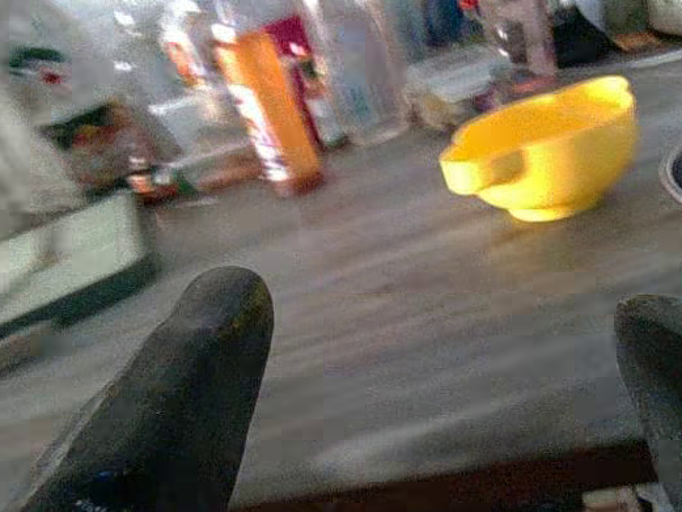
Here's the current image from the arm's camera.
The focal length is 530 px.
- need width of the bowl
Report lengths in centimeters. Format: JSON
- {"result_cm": 10.2}
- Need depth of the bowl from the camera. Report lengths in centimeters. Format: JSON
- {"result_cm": 26.0}
